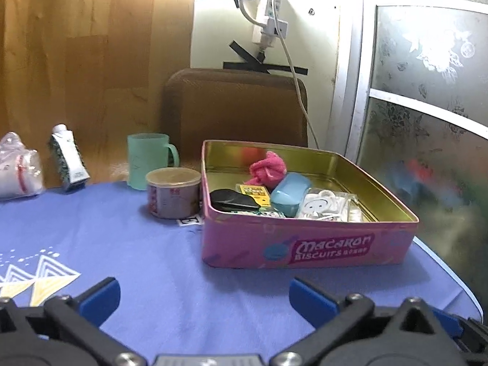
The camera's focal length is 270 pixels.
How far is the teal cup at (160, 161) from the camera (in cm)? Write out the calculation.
True span ≈ 9.5 cm
Edges: (128, 162), (179, 161)
Span in the image = √((179 - 128)² + (162 - 161)²) = 51 px
Distance from the camera = focal length × true span / span in the image = 270 × 9.5 / 51 = 50.3 cm
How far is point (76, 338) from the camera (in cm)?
6.7
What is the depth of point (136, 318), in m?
0.229
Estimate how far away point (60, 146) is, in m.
0.453
